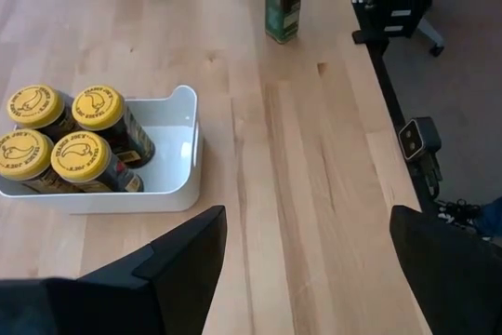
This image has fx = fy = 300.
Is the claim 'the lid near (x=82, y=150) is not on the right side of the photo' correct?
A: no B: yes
B: yes
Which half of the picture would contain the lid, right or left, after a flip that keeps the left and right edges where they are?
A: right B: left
B: left
